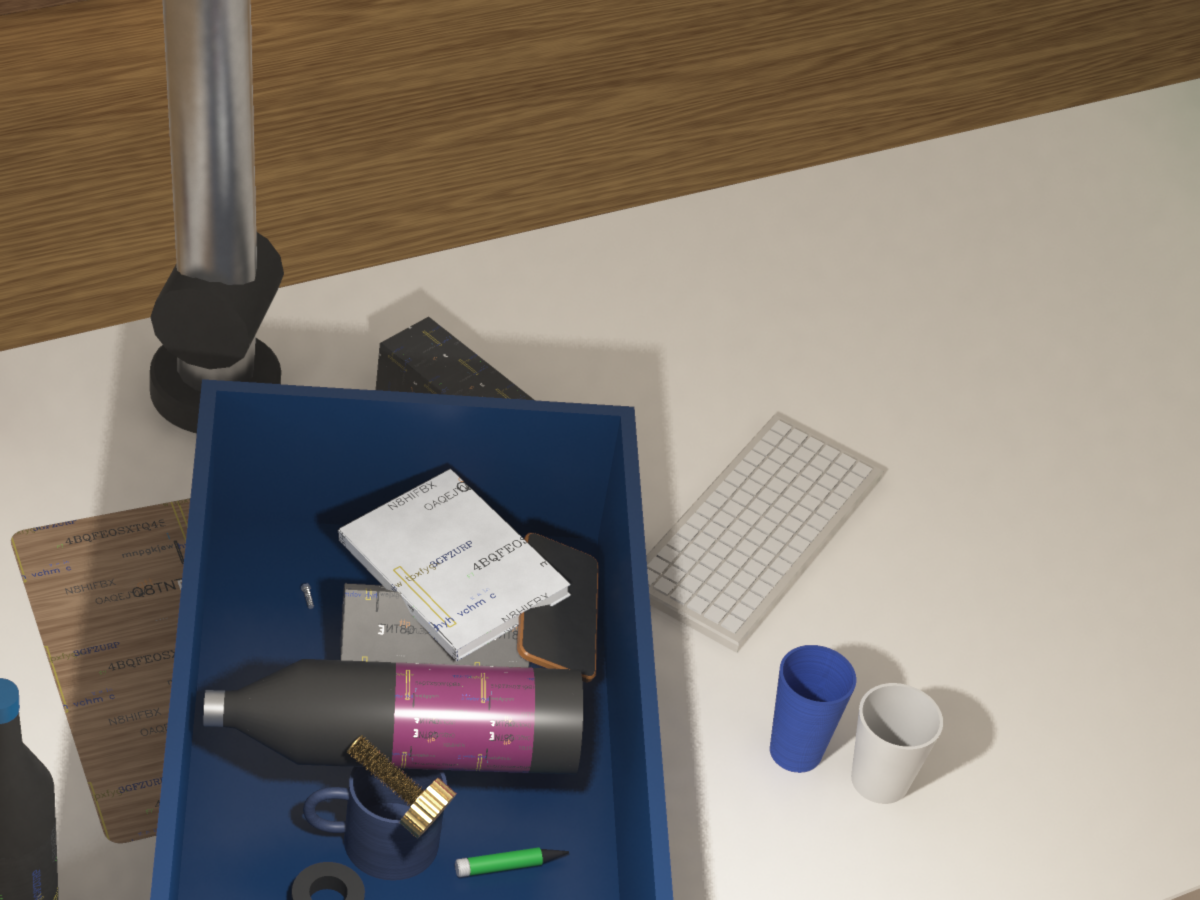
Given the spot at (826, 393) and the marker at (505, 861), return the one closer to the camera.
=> the marker at (505, 861)
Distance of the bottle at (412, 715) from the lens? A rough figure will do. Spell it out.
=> two hundred six centimetres
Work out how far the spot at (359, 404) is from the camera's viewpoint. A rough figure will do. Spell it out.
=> two hundred thirty-one centimetres
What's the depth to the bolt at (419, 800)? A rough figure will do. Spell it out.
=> two hundred two centimetres
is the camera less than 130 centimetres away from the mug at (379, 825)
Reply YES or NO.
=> NO
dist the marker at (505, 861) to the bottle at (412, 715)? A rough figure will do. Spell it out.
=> seventeen centimetres
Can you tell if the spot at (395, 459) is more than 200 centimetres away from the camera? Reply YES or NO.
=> YES
